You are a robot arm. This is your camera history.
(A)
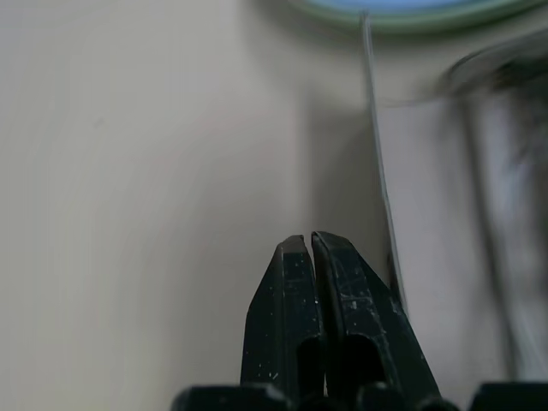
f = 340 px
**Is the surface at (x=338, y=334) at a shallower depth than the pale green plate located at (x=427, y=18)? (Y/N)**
Y

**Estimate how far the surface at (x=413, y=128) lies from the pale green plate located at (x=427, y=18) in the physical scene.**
roughly 40 mm

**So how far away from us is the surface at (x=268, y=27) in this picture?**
roughly 170 mm

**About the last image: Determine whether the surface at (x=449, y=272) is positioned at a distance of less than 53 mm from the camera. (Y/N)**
N

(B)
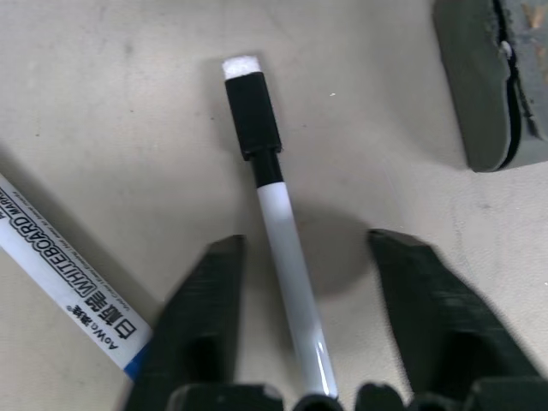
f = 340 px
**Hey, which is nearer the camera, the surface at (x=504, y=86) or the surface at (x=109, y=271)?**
the surface at (x=504, y=86)

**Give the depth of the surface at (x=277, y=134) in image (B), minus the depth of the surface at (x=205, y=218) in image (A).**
-58 mm

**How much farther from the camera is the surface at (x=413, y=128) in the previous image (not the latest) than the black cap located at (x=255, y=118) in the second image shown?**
21 mm

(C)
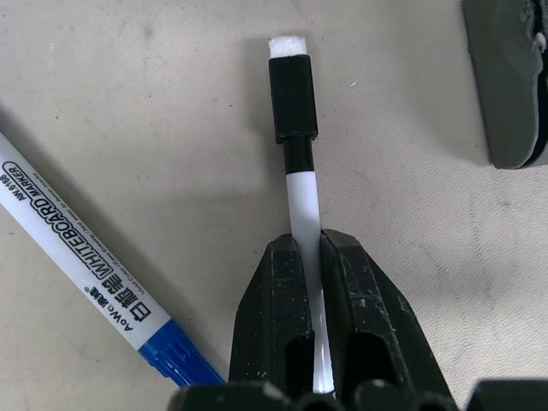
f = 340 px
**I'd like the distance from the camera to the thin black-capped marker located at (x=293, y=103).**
roughly 102 mm

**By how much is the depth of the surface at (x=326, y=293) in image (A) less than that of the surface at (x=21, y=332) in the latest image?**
38 mm

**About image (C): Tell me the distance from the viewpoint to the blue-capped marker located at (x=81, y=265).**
roughly 101 mm

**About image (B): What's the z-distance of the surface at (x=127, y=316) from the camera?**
roughly 101 mm

